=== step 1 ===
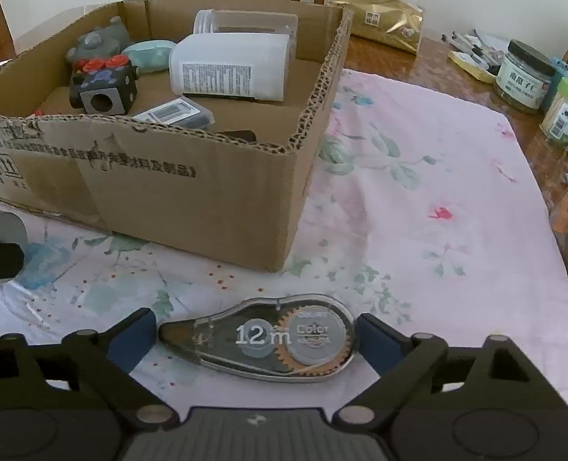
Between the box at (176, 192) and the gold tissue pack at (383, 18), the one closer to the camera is the box.
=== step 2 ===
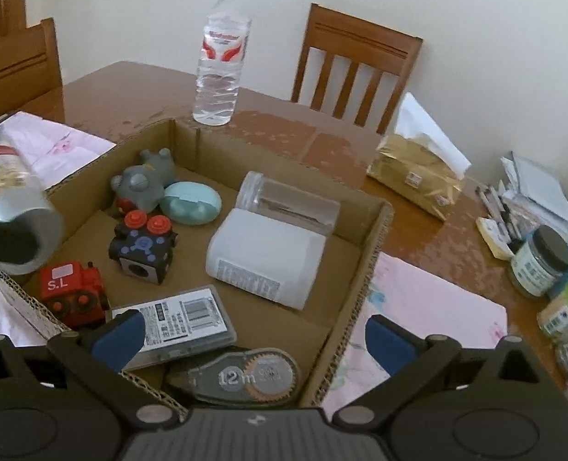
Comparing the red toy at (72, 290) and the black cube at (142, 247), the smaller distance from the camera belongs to the red toy.
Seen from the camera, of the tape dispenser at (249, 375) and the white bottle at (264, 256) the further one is the white bottle.
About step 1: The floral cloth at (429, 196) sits 21.7 centimetres from the camera.
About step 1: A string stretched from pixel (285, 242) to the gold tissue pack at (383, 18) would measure 38.0 centimetres.
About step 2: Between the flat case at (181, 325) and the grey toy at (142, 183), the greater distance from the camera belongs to the grey toy.
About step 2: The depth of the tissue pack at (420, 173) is 42.1 centimetres.
